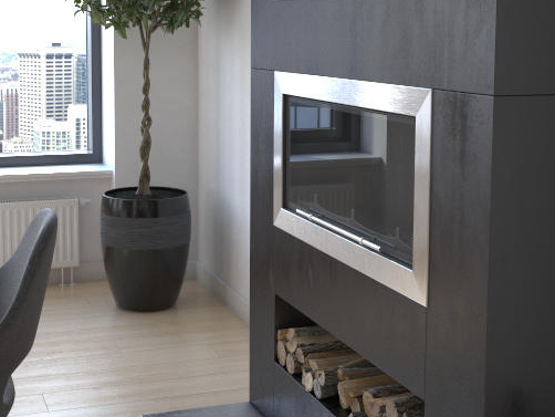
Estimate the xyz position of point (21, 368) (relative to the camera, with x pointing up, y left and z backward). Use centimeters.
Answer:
(-63, 101, -390)

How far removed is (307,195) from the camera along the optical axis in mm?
3000

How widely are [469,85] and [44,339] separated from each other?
2726mm

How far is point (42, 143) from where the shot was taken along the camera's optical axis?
211 inches

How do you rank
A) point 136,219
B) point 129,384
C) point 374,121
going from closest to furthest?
point 374,121, point 129,384, point 136,219

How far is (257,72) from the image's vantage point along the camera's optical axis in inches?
131

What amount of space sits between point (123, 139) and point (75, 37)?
0.72 metres

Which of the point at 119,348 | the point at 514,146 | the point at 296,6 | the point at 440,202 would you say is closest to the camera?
the point at 514,146

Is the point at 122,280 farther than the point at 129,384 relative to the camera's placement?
Yes

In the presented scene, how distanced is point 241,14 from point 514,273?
262 cm

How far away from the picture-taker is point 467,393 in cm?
220

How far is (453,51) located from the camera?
2.14 m

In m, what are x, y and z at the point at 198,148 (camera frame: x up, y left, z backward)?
(0.32, 0.42, -5.20)

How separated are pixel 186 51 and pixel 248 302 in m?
1.41

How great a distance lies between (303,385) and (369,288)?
0.63 meters

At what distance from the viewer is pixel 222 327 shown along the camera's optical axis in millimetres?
4469

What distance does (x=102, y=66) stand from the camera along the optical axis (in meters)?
5.26

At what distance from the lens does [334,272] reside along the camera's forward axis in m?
2.82

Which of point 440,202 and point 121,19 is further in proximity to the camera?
point 121,19

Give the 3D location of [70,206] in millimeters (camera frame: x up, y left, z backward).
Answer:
(11, 1074, -5051)

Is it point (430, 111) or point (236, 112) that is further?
point (236, 112)

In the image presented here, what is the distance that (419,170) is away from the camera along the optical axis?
2.31 meters

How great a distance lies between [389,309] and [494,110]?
691 millimetres
